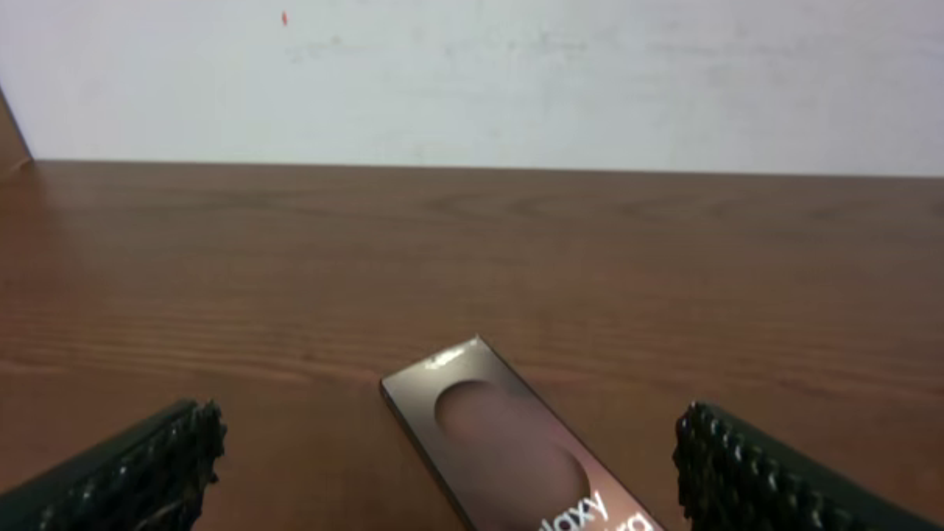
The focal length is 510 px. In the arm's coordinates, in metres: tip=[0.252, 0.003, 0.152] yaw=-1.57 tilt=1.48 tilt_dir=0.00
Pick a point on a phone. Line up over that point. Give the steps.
Phone: at (524, 478)
Going straight down, the gripper lands: below the picture
Error right in the picture: about 0.040 m
Error up in the picture: about 0.094 m
Picture right, in the arm's axes = (cos(yaw), sin(yaw)) = (cos(-1.57), sin(-1.57)) = (0.001, -1.000)
Picture up, in the arm's axes = (-sin(yaw), cos(yaw)) = (1.000, 0.001)
Move = error right * picture right + error up * picture up = 0.040 * (0.001, -1.000) + 0.094 * (1.000, 0.001) = (0.094, -0.040) m
Target = tip + move = (0.252, 0.003) + (0.094, -0.040) = (0.346, -0.037) m
Length of the move = sqrt(0.094^2 + (-0.040)^2) = 0.102 m
Already lined up (within 0.02 m)? 0.102 >= 0.02, so no
